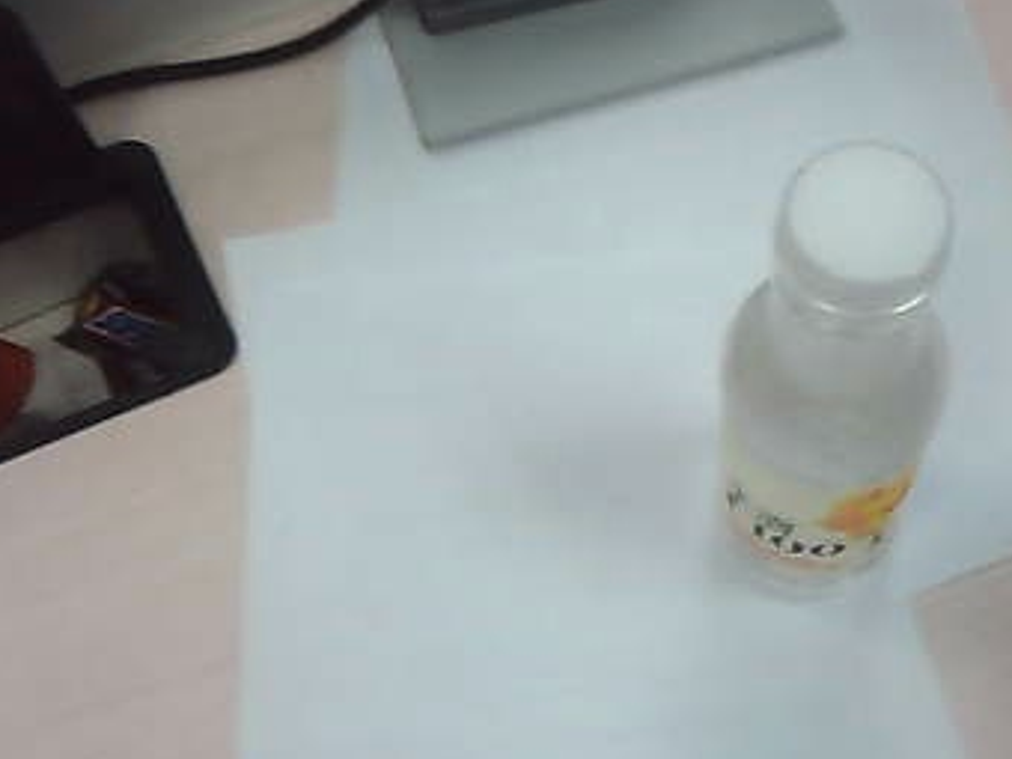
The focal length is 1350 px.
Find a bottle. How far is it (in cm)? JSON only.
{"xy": [837, 343], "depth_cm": 32.2}
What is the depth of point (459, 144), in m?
0.547
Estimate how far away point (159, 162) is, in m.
0.541
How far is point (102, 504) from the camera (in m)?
0.484
